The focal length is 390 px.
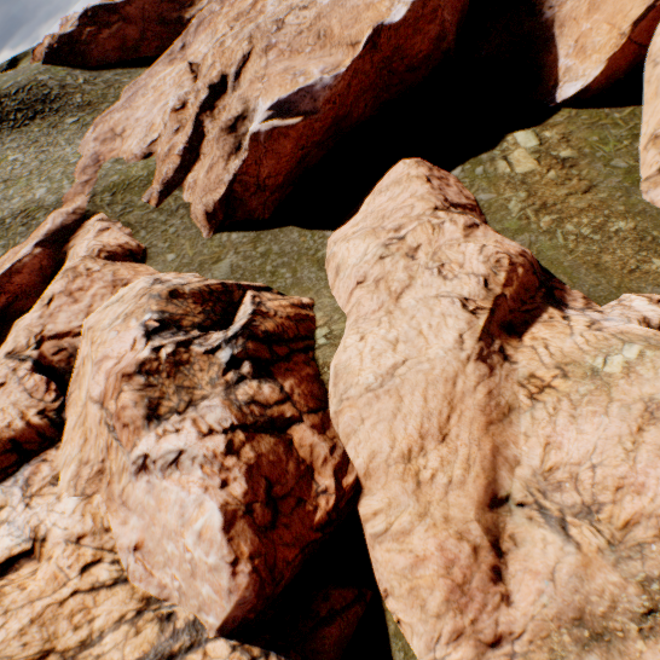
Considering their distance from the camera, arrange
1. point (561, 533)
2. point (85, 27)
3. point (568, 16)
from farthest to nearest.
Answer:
point (85, 27)
point (568, 16)
point (561, 533)

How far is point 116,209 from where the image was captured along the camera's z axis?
32.2m

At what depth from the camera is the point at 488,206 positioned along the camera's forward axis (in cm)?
2332

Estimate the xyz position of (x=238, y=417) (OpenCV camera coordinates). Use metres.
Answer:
(-3.42, 3.29, 14.94)

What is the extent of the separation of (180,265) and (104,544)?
57.6 ft

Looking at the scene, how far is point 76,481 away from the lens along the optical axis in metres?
17.6

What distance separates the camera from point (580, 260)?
19213 mm

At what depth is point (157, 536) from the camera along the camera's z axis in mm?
14741

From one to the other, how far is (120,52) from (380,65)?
4709 cm

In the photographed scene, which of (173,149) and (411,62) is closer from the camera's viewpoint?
(411,62)

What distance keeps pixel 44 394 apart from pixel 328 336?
15.1m

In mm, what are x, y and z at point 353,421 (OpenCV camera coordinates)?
(988, 3691, 15898)

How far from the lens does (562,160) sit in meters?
23.7

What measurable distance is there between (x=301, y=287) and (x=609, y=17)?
27.4 meters

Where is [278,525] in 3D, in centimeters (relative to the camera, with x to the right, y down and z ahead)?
(-171, 660, 1351)

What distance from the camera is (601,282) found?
18.2m

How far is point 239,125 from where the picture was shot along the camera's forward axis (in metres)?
26.5

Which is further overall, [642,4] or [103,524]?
[642,4]

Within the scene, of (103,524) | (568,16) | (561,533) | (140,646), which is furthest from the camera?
(568,16)

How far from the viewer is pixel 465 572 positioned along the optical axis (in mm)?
12931

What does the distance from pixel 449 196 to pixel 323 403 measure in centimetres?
1425

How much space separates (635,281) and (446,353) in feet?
34.6

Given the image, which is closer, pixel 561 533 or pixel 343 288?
pixel 561 533
